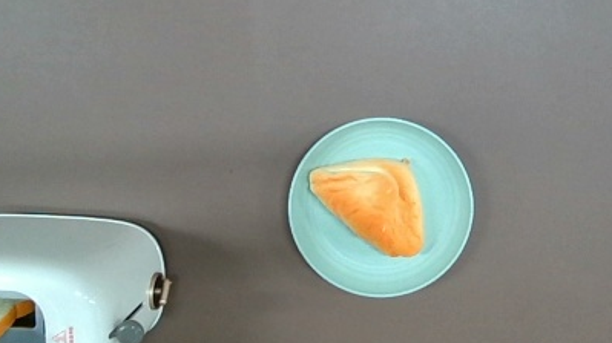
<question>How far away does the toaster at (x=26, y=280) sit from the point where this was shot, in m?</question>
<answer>0.504 metres</answer>
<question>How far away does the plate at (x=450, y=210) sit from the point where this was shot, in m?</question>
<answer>0.651 metres</answer>
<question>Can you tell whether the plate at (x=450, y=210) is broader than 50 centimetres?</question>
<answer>no</answer>
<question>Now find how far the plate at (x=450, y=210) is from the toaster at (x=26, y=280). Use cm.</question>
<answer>41.1 centimetres</answer>
